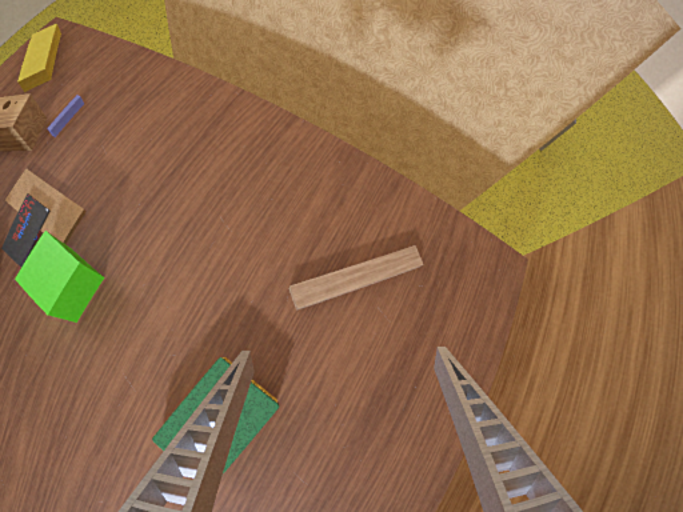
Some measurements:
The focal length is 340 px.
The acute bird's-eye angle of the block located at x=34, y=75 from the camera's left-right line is 68°.
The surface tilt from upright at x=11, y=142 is 0°.
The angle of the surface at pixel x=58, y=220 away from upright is 90°.
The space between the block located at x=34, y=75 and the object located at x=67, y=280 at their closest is 11.7 in.
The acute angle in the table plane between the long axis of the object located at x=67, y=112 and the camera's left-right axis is 66°.
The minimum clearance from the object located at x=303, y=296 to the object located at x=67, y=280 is 7.7 in.
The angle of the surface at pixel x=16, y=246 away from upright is 82°.
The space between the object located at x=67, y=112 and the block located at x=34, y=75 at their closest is 4.0 in.
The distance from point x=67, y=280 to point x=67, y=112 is 9.8 in.
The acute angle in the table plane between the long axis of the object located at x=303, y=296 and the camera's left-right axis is 21°.
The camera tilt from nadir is 22°.
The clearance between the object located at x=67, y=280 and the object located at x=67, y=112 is 6.6 in.
